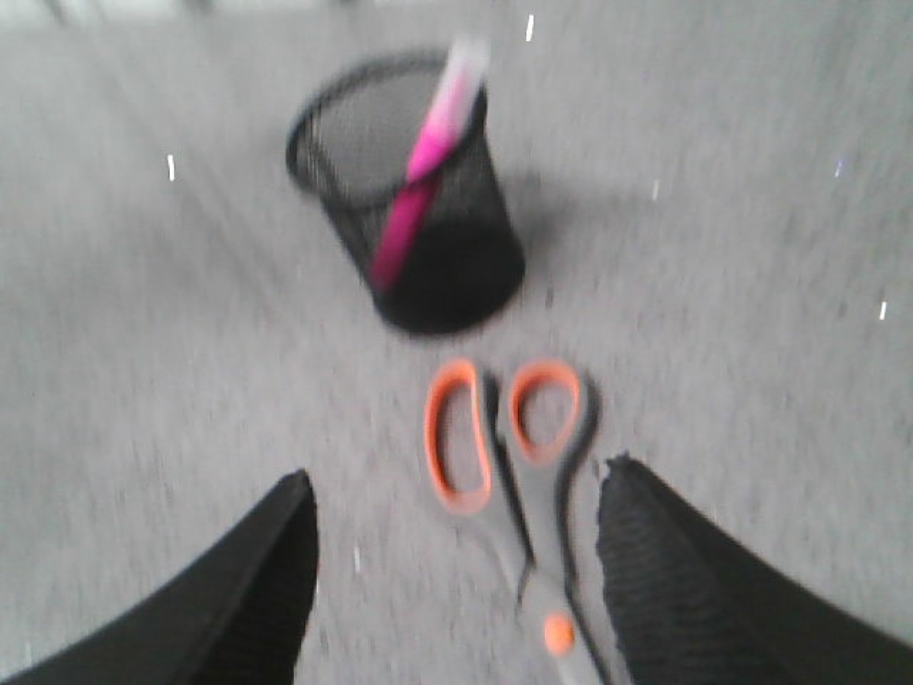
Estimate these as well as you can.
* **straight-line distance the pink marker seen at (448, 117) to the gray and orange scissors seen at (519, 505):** 158 mm
